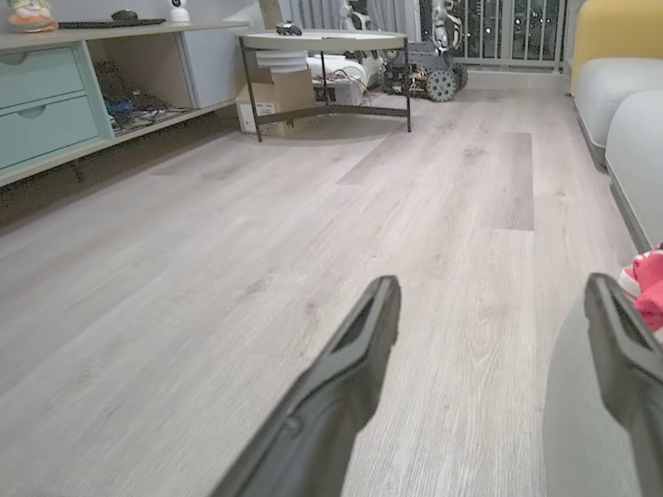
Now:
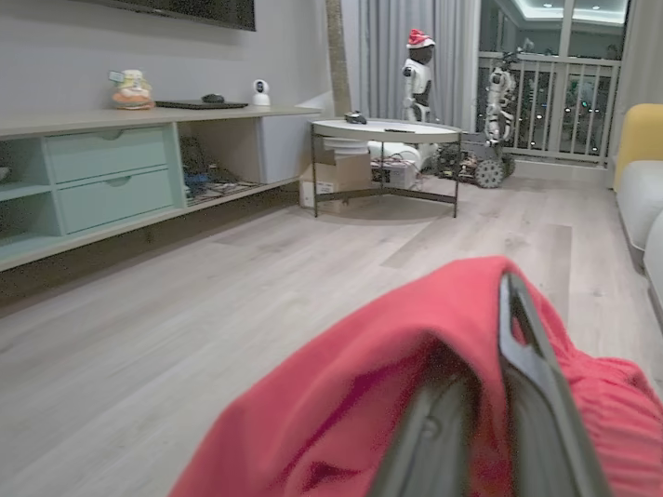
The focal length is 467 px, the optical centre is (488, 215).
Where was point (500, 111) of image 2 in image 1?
[447, 15]
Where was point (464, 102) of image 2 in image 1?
[406, 9]
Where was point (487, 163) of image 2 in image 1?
[438, 74]
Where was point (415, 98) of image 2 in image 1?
[352, 5]
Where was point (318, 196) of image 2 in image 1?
[259, 119]
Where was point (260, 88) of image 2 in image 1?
[177, 2]
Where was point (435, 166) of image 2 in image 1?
[383, 82]
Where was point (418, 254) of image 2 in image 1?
[377, 168]
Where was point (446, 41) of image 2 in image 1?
out of view
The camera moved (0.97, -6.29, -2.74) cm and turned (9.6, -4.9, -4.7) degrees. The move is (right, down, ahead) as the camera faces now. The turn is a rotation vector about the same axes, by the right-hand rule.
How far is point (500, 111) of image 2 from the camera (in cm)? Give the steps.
Same point in image 1: (447, 15)
Lens distortion: small
Corrected for the turn = (447, 15) rotated by (-9.6, 4.9, 4.7) degrees = (501, 102)
Parallax in y = 102 - 111 = -9 px, too small to triangulate
Depth by eye ≈ 350.6 cm
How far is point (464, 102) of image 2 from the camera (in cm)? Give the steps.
Same point in image 1: (406, 9)
Lens distortion: small
Corrected for the turn = (406, 9) rotated by (-9.6, 4.9, 4.7) degrees = (463, 94)
Parallax in y = 94 - 102 = -8 px, too small to triangulate
Depth by eye ≈ 396.0 cm
